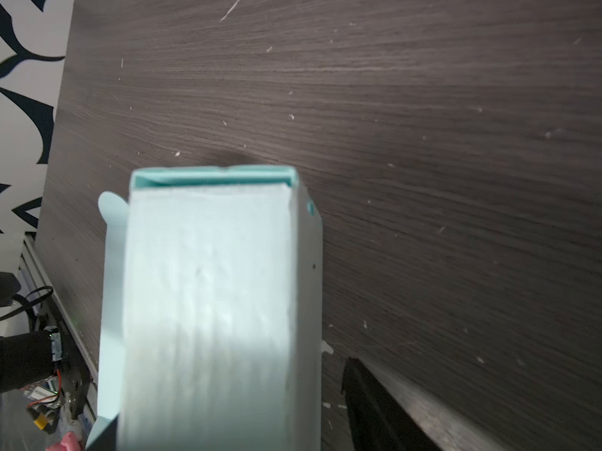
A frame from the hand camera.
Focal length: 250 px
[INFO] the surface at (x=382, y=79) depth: 6 inches
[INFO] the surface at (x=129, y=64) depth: 11 inches
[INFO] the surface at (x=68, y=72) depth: 16 inches
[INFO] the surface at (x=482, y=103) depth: 5 inches
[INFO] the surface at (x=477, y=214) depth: 5 inches
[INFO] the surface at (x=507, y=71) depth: 5 inches
